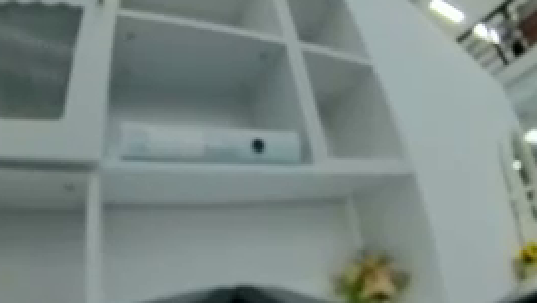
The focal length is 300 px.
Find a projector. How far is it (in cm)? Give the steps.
Position in the image: (204, 146)
Opposite edges: (115, 140), (301, 149)
Span in the image = sqrt((301 - 115)^2 + (149 - 140)^2) = 186 px
Real span ≈ 32.7 cm
Distance = focal length * real span / span in the image = 300 * 32.7 / 186 = 52.7 cm
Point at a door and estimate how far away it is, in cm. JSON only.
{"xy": [31, 35], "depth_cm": 47.1}
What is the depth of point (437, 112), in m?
1.364
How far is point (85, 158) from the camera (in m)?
0.412
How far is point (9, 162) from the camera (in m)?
0.379
